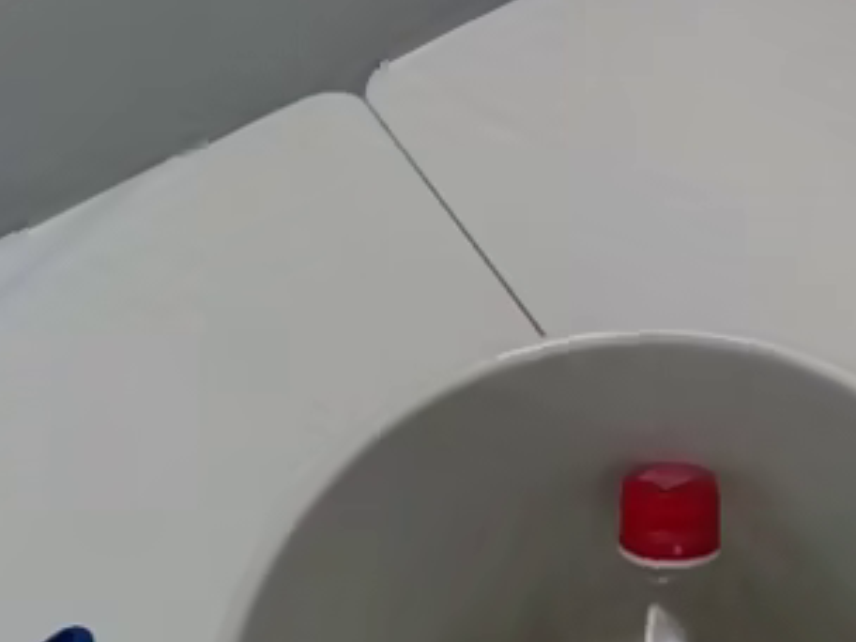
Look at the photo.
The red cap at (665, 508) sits 34.2 centimeters from the camera.
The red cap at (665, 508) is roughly 3.1 centimeters across.
